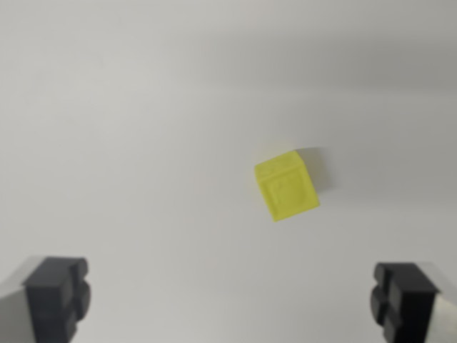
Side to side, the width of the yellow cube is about 54 millimetres.
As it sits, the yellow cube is 50 millimetres tall.
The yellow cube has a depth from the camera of 391 millimetres.
